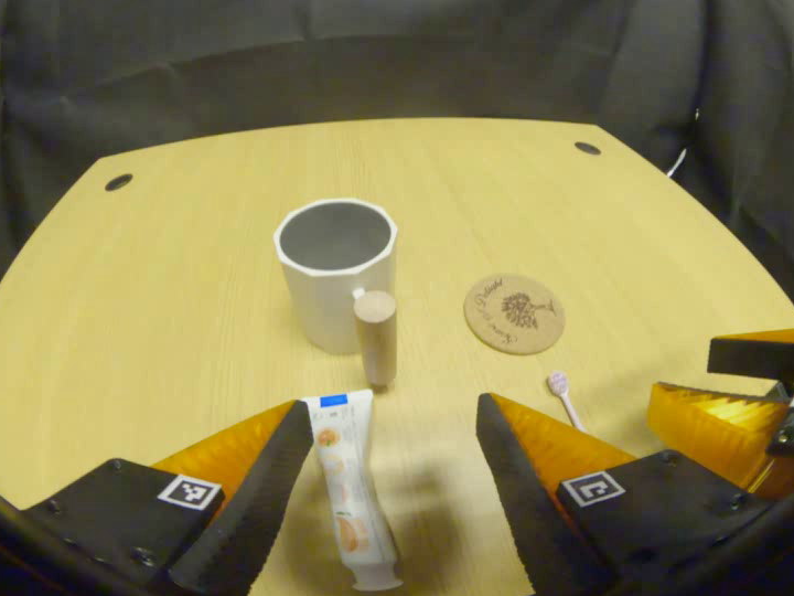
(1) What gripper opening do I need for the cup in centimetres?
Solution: ~6.7 centimeters
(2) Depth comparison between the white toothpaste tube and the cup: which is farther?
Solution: The cup
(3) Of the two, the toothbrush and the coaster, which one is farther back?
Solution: The coaster
